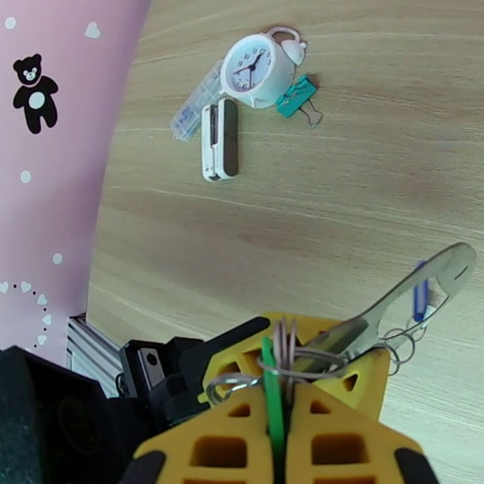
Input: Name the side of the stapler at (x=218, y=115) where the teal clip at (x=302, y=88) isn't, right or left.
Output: Left.
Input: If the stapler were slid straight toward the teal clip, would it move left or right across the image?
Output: Right.
